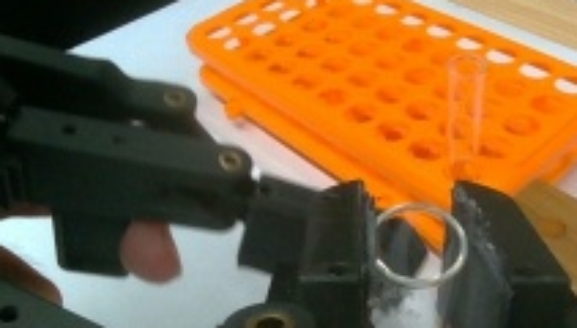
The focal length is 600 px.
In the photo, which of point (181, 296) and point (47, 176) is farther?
point (181, 296)

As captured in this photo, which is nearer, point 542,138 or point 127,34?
point 542,138

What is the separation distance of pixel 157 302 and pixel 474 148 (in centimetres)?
17.3

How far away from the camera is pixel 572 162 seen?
0.30m

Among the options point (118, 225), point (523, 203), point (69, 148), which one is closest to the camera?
point (69, 148)

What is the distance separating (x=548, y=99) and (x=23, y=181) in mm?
252

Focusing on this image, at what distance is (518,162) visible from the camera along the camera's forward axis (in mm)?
263

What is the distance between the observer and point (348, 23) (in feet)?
1.25

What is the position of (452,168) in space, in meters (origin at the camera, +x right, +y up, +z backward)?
(0.075, -0.002, -0.267)

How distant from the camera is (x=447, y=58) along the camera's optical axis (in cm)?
34.1

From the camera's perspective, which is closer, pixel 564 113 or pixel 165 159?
pixel 165 159

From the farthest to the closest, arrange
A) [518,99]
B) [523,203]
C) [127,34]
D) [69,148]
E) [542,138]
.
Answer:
[127,34] > [518,99] > [542,138] > [523,203] > [69,148]

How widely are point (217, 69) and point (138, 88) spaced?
241mm

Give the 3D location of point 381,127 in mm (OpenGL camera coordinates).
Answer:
(48, 18, -299)

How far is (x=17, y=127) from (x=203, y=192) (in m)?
0.04

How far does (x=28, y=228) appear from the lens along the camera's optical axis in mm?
355

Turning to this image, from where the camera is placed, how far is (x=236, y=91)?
390 millimetres

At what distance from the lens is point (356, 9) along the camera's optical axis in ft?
1.29

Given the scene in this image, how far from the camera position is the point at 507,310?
0.07 meters

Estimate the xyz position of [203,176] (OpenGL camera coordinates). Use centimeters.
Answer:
(-1.8, -0.3, -13.5)

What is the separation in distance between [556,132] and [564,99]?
0.03m

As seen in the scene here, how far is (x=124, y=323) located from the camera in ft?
0.96

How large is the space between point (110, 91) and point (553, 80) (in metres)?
0.25
